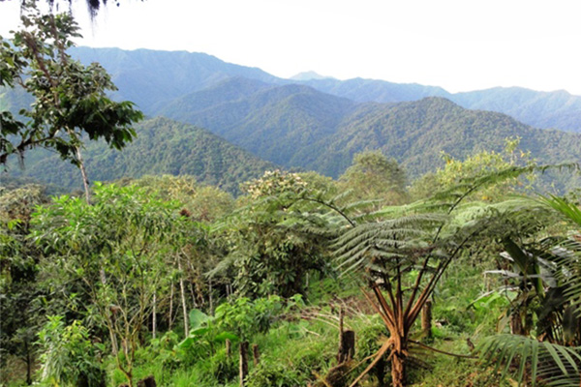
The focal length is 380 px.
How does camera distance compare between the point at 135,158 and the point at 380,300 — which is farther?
the point at 135,158

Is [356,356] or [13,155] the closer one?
[13,155]

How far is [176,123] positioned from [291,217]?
42504 millimetres

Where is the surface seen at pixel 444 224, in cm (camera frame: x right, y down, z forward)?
(96, 20, 236)

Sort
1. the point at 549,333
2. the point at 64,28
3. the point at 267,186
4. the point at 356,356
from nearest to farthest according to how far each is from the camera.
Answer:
the point at 549,333 < the point at 356,356 < the point at 64,28 < the point at 267,186

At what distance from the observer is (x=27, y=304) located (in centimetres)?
696

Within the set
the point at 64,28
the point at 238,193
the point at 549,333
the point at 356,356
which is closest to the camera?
the point at 549,333

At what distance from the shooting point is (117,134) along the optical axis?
190 cm

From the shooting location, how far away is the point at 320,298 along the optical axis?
22.6 feet

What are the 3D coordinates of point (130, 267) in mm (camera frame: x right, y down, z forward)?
(-1243, 575, 2957)

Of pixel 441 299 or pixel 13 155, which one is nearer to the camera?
pixel 13 155

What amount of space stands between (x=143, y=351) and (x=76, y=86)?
8.65ft

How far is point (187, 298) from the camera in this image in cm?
784

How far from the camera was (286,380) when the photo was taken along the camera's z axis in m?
2.30

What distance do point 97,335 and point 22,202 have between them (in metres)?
2.82

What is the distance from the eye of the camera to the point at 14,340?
601 cm

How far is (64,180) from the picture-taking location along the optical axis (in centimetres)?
3086

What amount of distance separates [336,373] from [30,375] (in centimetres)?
643

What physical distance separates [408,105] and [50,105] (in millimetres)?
62432

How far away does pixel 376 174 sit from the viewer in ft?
68.4

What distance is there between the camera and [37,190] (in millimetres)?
7660

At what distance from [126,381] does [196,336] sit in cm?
73

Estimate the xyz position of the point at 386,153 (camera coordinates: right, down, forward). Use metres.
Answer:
(13.11, -5.47, 51.88)
